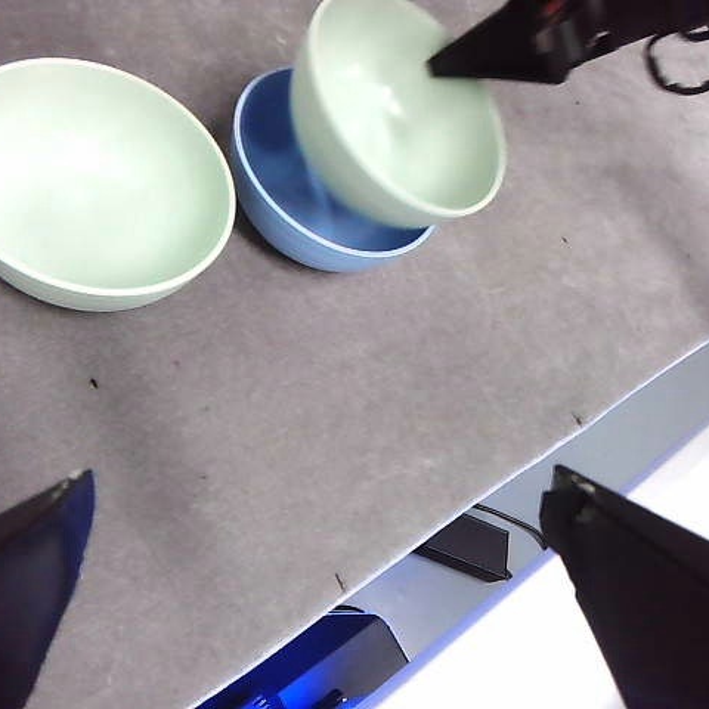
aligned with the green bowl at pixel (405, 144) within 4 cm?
No.
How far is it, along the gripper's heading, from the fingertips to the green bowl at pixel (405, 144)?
34.7 cm from the fingertips.
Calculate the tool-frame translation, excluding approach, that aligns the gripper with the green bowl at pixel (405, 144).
Go 5.4 cm right and 4.8 cm up.
